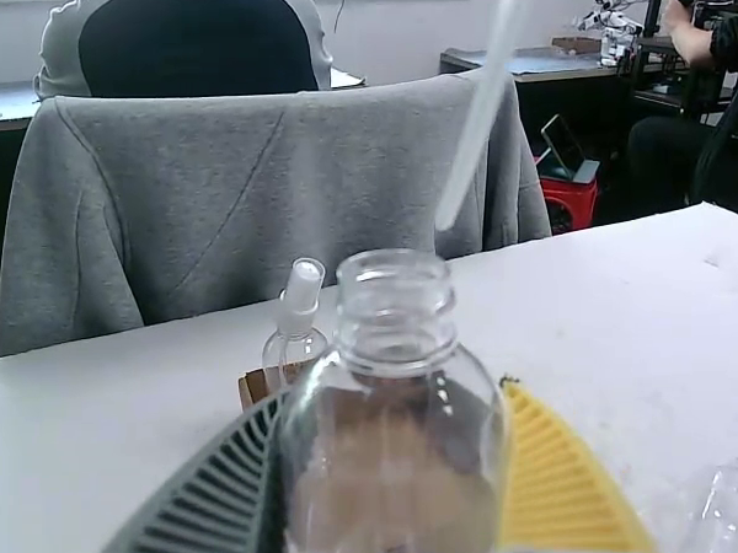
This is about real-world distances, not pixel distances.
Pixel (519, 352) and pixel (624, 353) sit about 10 centimetres from each other.
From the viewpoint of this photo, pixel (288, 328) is 34 centimetres away.
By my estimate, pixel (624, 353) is 49 centimetres from the camera.
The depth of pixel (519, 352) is 49 centimetres.
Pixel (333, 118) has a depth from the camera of 53 centimetres.
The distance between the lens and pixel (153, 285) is 58 centimetres.
